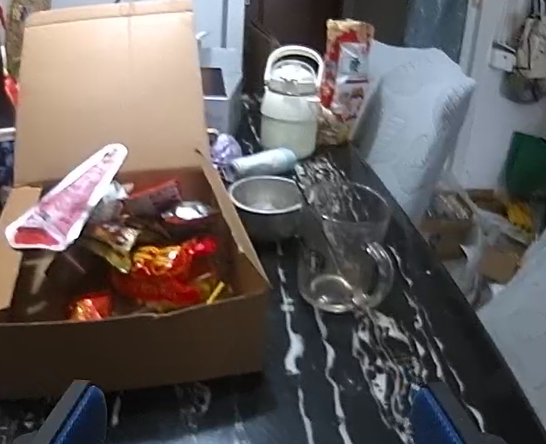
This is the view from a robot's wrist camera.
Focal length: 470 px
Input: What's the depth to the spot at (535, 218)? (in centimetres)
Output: The depth is 196.9 centimetres.
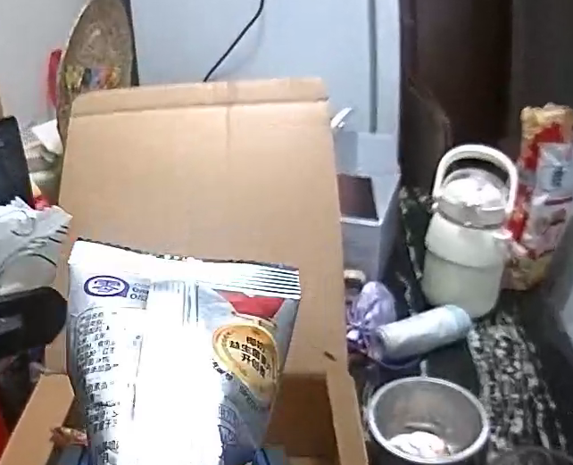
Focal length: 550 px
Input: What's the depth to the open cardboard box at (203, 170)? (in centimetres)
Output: The depth is 44.3 centimetres.
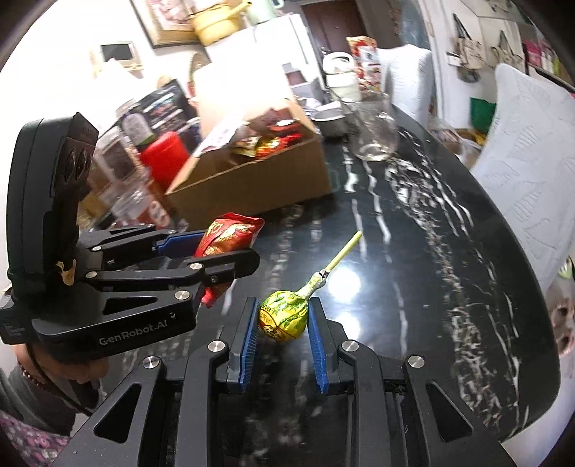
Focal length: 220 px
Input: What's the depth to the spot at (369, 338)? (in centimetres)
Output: The depth is 16.6 centimetres.
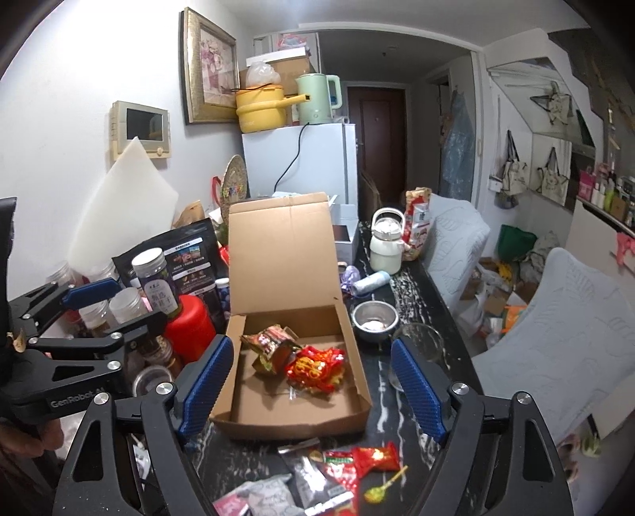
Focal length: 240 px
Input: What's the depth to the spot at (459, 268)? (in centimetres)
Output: The depth is 62.7 centimetres.
